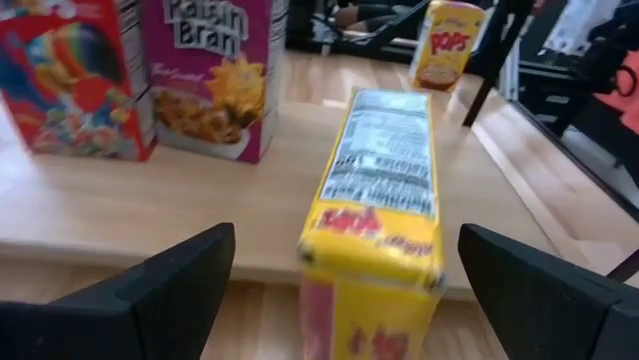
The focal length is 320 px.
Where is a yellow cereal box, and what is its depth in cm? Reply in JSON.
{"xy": [371, 256], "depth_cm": 8.8}
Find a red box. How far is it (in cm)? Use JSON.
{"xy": [74, 85], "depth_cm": 18.0}
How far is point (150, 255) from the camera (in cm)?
16.1
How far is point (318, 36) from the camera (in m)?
0.58
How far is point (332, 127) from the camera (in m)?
0.29
